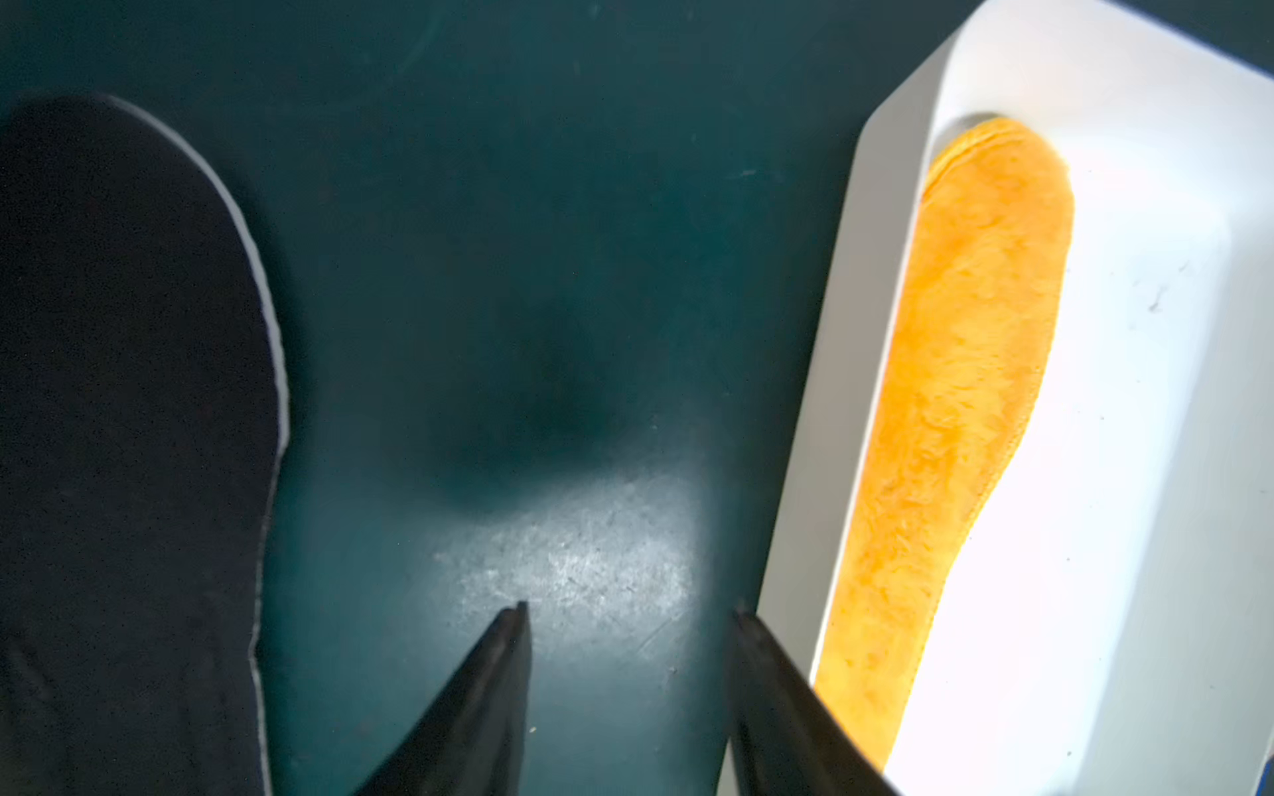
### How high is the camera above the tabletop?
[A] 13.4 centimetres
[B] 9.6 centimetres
A

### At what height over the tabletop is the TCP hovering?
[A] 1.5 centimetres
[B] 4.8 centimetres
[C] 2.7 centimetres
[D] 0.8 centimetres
B

